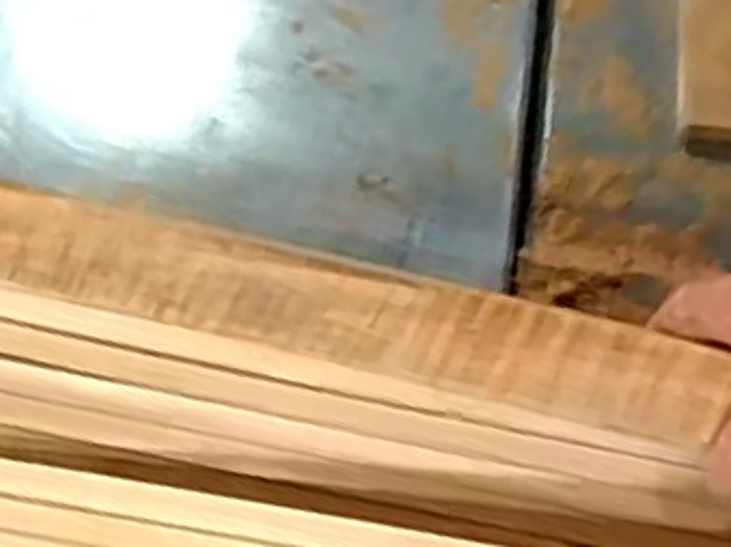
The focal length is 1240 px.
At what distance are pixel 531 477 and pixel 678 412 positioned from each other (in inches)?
3.86

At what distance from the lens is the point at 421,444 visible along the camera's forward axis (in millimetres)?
645

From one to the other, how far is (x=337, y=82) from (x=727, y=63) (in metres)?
0.25

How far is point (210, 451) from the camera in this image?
0.65 meters

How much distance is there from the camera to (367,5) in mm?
816

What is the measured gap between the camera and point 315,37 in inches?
31.92

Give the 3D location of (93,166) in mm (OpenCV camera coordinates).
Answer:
(-169, -66, 766)

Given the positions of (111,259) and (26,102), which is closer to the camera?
(111,259)

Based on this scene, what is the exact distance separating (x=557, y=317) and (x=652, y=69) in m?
0.29

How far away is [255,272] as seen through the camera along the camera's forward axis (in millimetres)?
586

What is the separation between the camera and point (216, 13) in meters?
0.82

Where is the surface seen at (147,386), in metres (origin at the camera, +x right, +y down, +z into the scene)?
(-0.117, 0.061, 0.663)

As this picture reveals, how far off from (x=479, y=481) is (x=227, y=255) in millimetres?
177

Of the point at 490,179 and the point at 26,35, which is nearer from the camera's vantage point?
the point at 490,179

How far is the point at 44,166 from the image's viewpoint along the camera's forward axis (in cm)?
76.3

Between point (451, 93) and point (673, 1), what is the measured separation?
0.17 meters

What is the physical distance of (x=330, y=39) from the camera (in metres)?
0.81

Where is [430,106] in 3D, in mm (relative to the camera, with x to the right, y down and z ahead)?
(41, -105, 780)

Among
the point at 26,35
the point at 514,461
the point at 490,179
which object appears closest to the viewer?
the point at 514,461

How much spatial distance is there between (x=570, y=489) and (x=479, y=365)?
10.2 centimetres

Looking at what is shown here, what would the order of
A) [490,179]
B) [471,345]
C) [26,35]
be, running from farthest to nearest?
[26,35] > [490,179] > [471,345]

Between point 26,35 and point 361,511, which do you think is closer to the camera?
point 361,511

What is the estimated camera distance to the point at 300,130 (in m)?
0.77
